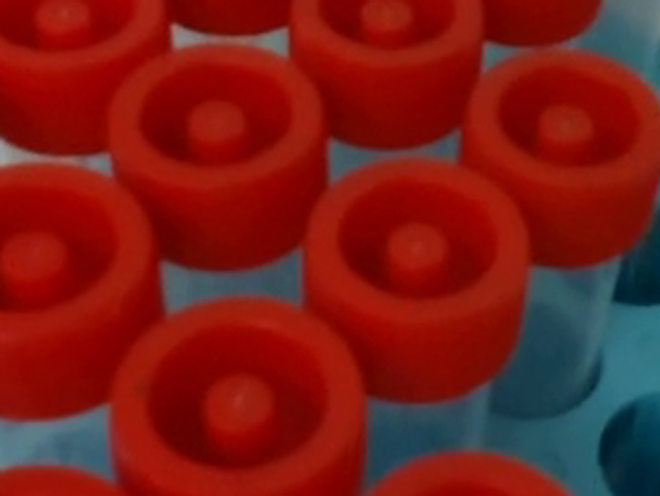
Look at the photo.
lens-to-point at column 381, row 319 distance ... 14.9 cm
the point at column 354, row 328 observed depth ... 15.1 cm
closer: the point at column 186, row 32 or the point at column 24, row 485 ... the point at column 24, row 485
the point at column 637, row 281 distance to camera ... 23.5 cm
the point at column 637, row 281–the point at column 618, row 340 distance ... 3.1 cm
